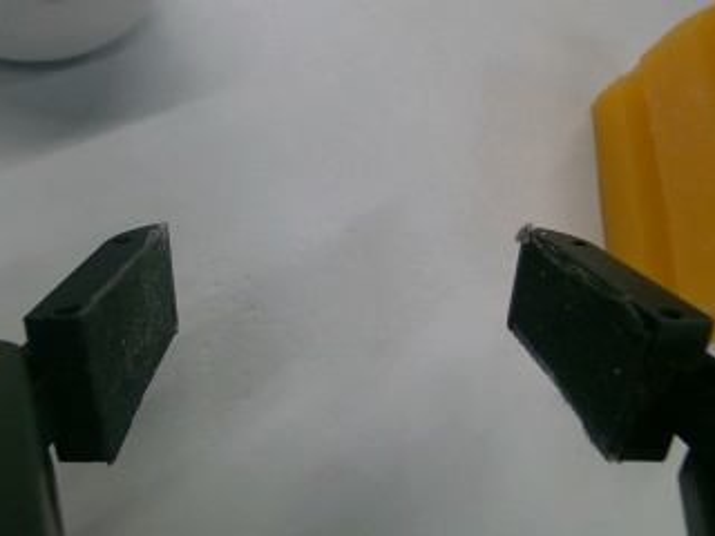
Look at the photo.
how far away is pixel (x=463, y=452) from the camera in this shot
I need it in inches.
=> 5.5 in
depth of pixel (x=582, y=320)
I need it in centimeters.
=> 8.6 cm
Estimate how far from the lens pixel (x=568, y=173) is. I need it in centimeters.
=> 19.8 cm
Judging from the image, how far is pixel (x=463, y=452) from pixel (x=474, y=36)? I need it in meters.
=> 0.172 m
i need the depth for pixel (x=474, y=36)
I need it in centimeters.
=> 21.5 cm
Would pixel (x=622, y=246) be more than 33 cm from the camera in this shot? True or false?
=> False
